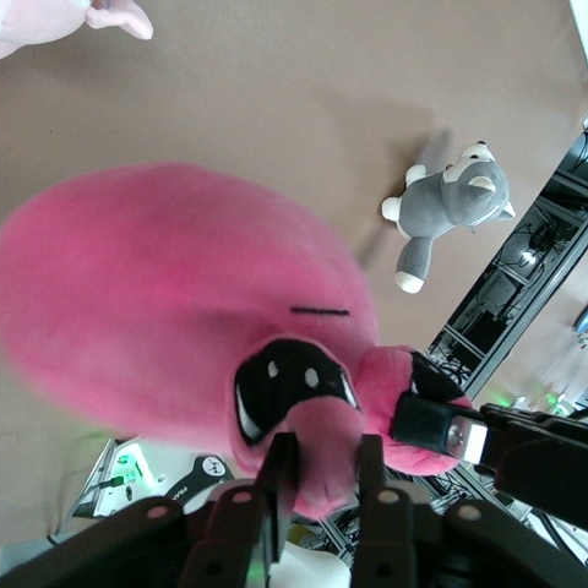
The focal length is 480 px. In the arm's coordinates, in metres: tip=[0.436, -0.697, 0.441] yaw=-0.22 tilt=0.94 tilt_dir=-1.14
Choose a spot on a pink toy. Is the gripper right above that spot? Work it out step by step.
Pink toy: at (173, 300)
Going straight down, the gripper lands at: (229, 359)
Error right in the image ~ -0.006 m
Error up in the image ~ 0.018 m
Image right, in the arm's axes = (cos(yaw), sin(yaw)) = (cos(-0.22), sin(-0.22)) = (0.976, -0.218)
Image up, in the arm's axes = (-sin(yaw), cos(yaw)) = (0.218, 0.976)
Move = error right * image right + error up * image up = -0.006 * (0.976, -0.218) + 0.018 * (0.218, 0.976) = (-0.002, 0.019) m
Goal = tip + move = (0.436, -0.697) + (-0.002, 0.019) = (0.434, -0.678) m
Length of the move = sqrt((-0.002)**2 + 0.019**2) = 0.019 m
Lined up (within 0.02 m)? 0.019 < 0.02, so yes
